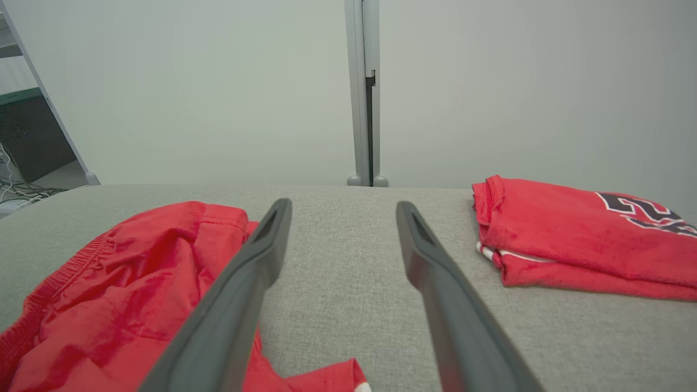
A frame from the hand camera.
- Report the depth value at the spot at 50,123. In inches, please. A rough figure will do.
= 65
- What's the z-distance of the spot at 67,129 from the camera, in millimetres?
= 853
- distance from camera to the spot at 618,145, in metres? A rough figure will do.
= 0.56
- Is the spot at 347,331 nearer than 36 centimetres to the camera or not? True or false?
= true
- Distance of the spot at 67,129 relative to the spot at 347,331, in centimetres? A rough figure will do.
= 119
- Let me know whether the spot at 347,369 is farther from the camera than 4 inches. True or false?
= true
